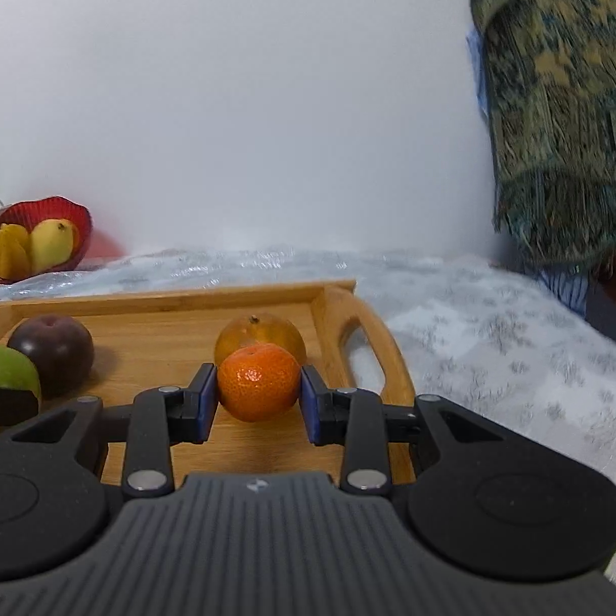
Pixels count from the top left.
Q1. Suppose the small orange @ (258, 379) and the larger brownish orange @ (264, 326) were shifted, keeping their distances from the camera, so it looked straight through both. Which would be in front, the larger brownish orange @ (264, 326) or the small orange @ (258, 379)?
A1. the small orange

Q2. To stretch a string straight from the camera to one object, which needs the shorter string, the larger brownish orange @ (264, 326) or the small orange @ (258, 379)?
A2. the small orange

